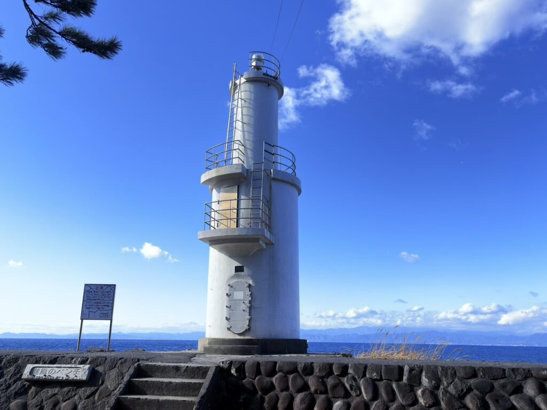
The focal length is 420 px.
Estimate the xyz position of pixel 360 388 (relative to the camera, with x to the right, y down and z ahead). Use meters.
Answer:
(1.30, 2.74, 6.32)

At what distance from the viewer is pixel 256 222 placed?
480 inches

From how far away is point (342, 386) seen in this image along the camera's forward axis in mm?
6402

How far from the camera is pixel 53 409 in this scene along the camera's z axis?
7.02 meters

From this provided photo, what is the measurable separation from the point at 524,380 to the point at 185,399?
486 centimetres

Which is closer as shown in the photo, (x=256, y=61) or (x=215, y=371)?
(x=215, y=371)

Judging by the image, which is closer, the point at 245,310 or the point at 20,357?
the point at 20,357

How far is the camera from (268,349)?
11.6 meters

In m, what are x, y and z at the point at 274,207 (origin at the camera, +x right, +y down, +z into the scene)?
(0.02, 0.09, 12.87)

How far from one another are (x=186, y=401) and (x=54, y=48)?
6.48 m

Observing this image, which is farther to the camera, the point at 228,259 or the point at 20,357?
the point at 228,259

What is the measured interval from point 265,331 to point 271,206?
3.65 meters

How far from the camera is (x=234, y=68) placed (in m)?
14.9

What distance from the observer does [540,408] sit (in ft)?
18.5

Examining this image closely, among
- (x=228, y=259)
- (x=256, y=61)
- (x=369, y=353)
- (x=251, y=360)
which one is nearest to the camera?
(x=251, y=360)

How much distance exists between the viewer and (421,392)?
6.05 meters

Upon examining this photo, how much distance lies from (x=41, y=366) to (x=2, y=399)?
2.60ft

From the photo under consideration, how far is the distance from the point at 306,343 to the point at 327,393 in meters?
6.31

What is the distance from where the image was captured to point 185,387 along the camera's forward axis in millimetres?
6668

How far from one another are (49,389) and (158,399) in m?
2.32

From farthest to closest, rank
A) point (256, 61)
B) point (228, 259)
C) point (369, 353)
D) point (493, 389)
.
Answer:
point (256, 61), point (228, 259), point (369, 353), point (493, 389)

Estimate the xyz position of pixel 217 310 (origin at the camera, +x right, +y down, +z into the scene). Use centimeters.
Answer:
(-163, 307, 1225)

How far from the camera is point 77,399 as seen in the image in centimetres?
698
